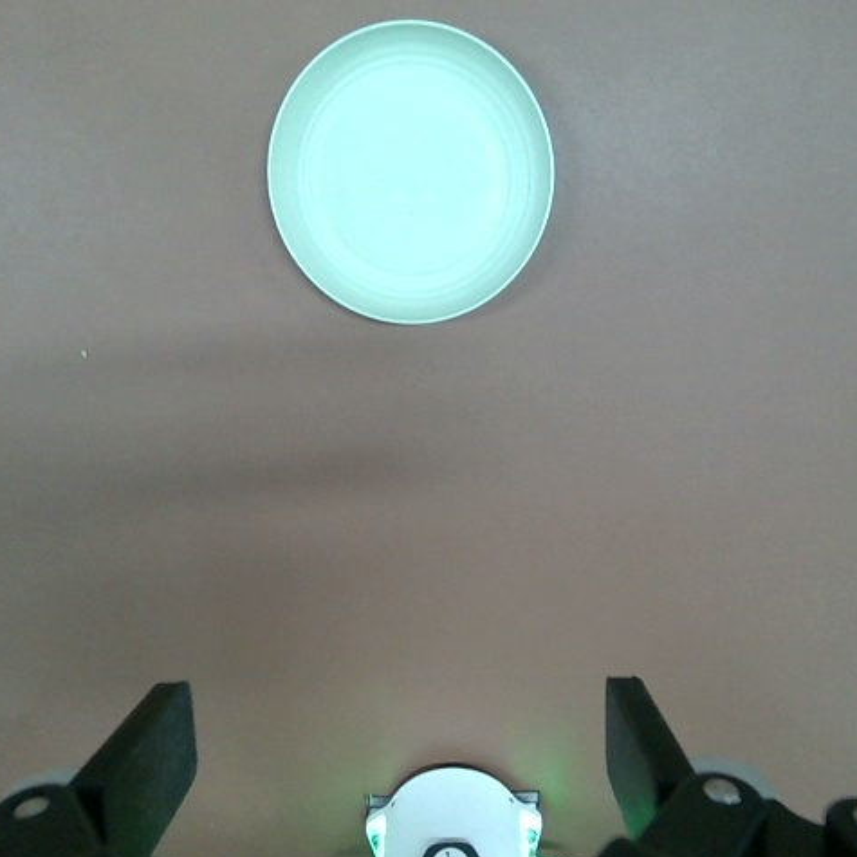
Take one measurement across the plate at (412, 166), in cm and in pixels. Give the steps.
True span ≈ 22.6 cm
Edge pixels: (267, 172), (552, 172)
Apparent span = 552 - 267 = 285 px
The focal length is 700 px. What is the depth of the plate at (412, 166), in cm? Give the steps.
Depth = focal length · true span / apparent span = 700 · 22.6 / 285 = 55.5 cm
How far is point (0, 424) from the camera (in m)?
0.629
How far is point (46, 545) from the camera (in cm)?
66.0
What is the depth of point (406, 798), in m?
0.716
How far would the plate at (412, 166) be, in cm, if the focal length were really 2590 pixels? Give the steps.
Depth = focal length · true span / apparent span = 2590 · 22.6 / 285 = 205.4 cm
